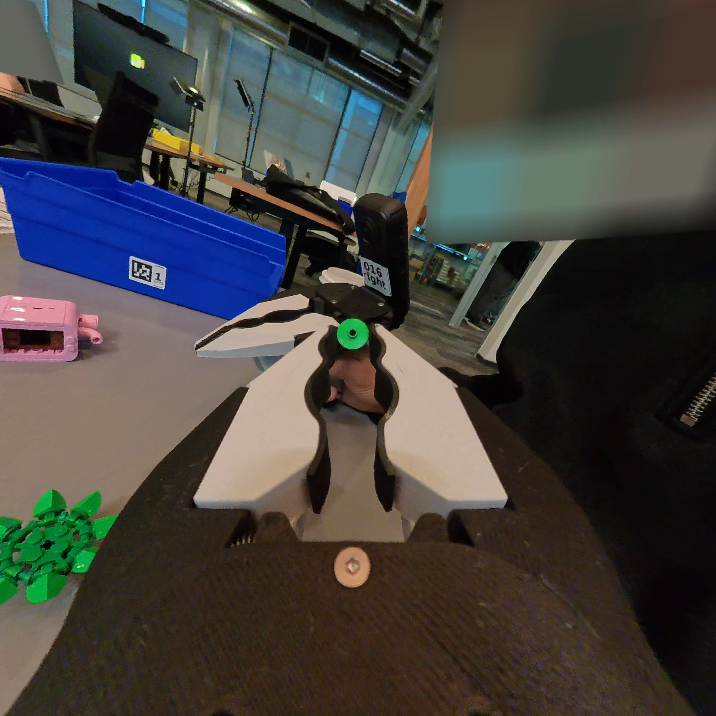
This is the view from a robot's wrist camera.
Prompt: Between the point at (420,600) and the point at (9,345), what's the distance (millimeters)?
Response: ~330 mm

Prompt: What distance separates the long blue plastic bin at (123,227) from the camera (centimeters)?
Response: ~34.3 cm

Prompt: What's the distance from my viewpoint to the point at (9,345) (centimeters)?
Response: ~22.8 cm

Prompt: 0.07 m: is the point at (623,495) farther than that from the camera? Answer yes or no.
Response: Yes

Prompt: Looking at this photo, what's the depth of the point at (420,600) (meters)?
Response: ~0.046 m

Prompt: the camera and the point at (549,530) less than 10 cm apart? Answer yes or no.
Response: Yes

